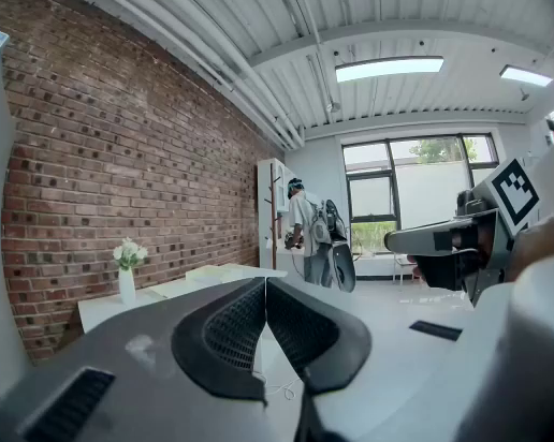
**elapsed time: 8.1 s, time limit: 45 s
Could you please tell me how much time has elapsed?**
The elapsed time is 8.1 s.

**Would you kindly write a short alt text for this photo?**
A wrist-camera view of a bright room with a brick wall, white flowers in a vase, and a person standing near a window.

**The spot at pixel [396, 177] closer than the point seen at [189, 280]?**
no

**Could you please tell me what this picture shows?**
It shows a room seen from above a dark two-fingered gripper, with a brick wall and a vase of white flowers on the left, a person standing in the background, large windows, and another device bearing a black-and-white square marker on the right.

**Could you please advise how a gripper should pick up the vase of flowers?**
Grip the body of the vase gently below the blooms and keep it upright as you lift.

